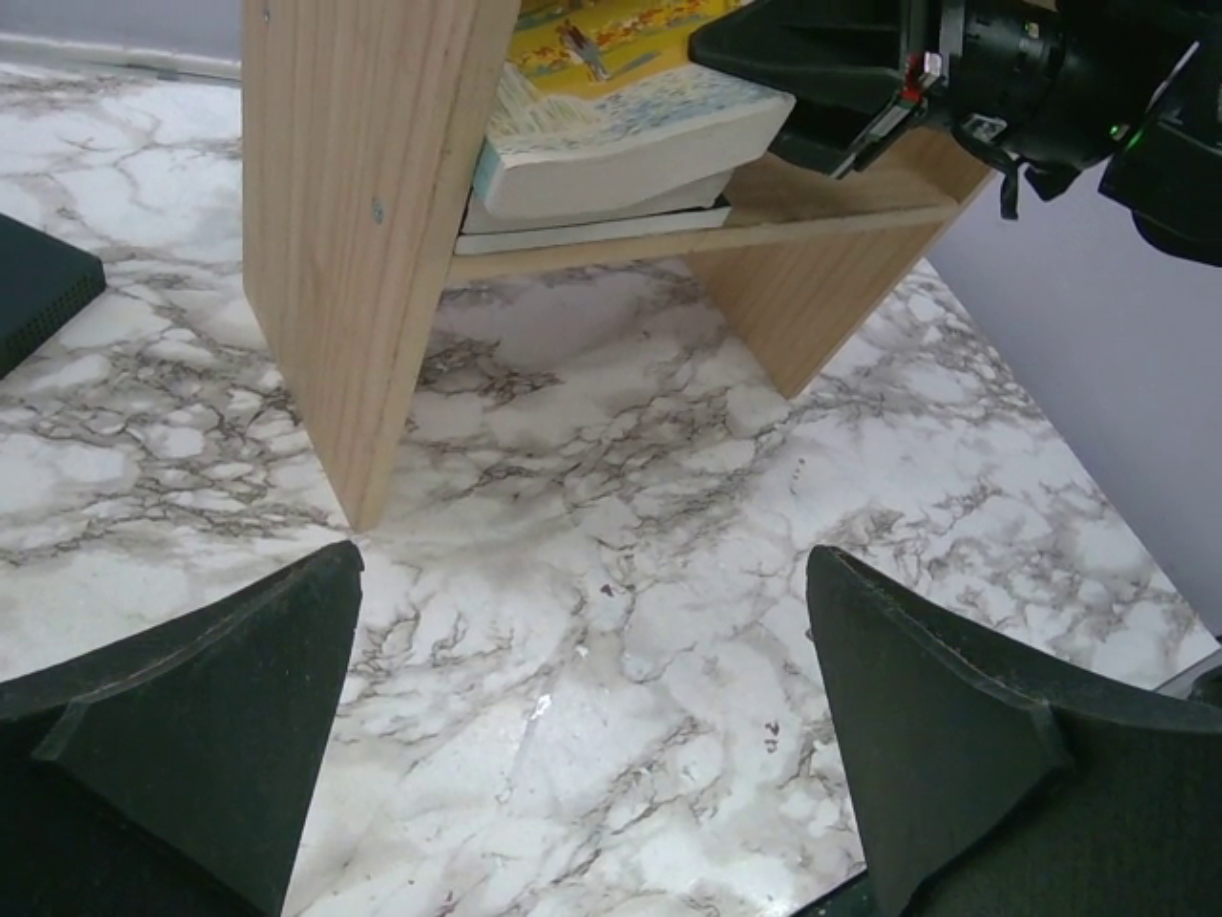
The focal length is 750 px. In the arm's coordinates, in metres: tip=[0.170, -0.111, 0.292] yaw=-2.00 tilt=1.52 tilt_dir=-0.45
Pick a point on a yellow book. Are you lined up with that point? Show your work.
Yellow book: pixel (604, 123)
Where the gripper would land, going straight down: (391, 833)
Offset right in the image ≈ 0.006 m
Offset up in the image ≈ 0.186 m
Image right, in the arm's axes = (cos(yaw), sin(yaw)) = (cos(-2.00), sin(-2.00)) = (-0.416, -0.909)
Image up, in the arm's axes = (-sin(yaw), cos(yaw)) = (0.909, -0.416)
Move = offset right · image right + offset up · image up = 0.006 · (-0.416, -0.909) + 0.186 · (0.909, -0.416) = (0.167, -0.083) m
Target = tip + move = (0.170, -0.111) + (0.167, -0.083) = (0.337, -0.194) m
Length of the move = √(0.167² + (-0.083)²) = 0.186 m
Lined up (within 0.02 m)? 0.186 ≥ 0.02, so no
